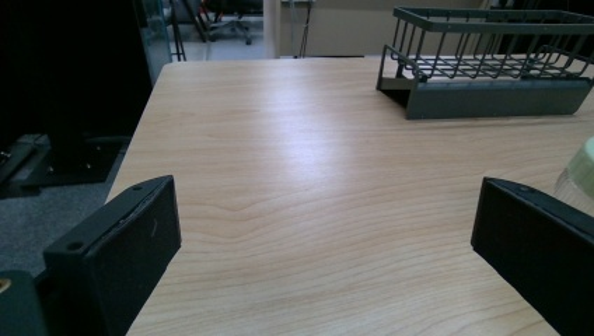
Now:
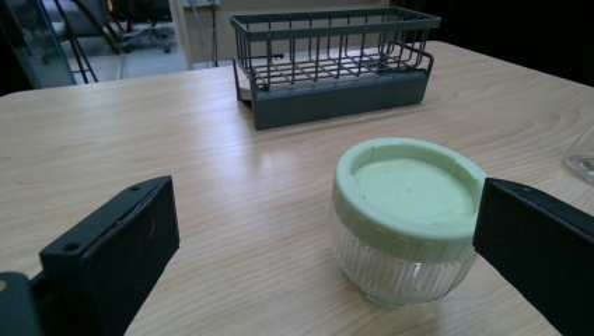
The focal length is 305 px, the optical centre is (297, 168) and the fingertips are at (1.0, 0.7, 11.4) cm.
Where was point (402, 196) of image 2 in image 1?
out of view
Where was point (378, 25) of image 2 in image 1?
[557, 27]
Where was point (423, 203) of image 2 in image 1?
out of view
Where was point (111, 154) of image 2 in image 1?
[277, 122]
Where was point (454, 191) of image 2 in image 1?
out of view
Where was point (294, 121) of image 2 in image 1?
[444, 115]
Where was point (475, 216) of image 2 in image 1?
out of view
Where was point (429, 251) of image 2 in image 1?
out of view
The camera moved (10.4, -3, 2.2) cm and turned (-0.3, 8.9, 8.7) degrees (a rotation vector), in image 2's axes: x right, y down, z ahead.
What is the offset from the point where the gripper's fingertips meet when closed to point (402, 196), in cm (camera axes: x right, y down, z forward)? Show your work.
Same point in image 1: out of view, so can't triangulate
Depth by eye ≈ 15.7 cm
Right of the camera = (x − centre x) × depth ÷ focal length = (402 − 297) × 15.7 ÷ 305 = 5.4 cm
Down from the camera = (y − centre y) × depth ÷ focal length = (196 − 168) × 15.7 ÷ 305 = 1.4 cm
Offset = (right, down, depth) − fingertips = (5.4, 1.4, 15.7) − (1.0, 0.7, 11.4) = (4.4, 0.7, 4.3) cm
Would the fingertips close on that exact spot? no
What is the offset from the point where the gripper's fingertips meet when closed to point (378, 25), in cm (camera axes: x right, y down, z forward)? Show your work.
Same point in image 1: (557, 27)
Lens distortion: small
With the camera's turn undone = (557, 27) rotated by (0.3, -8.9, -8.7) degrees = (464, 9)
Parallax in x = 464 − 378 = 86 px
Pixels from centre = 464 − 297 = 167 px
Depth = (focal length × move right − pixels from centre × move ahead) ÷ parallax = (305 × 10.4 − 167 × 2.2) ÷ 86 = (3172 − 367.4) ÷ 86 = 2804.6 ÷ 86 = 32.6 cm
Right of the camera = (x − centre x) × depth ÷ focal length = (378 − 297) × 32.6 ÷ 305 = 8.7 cm
Down from the camera = (y − centre y) × depth ÷ focal length = (25 − 168) × 32.6 ÷ 305 = -15.3 cm
Offset = (right, down, depth) − fingertips = (8.7, -15.3, 32.6) − (1.0, 0.7, 11.4) = (7.7, -16.0, 21.2) cm
Would the fingertips close on that exact spot? no
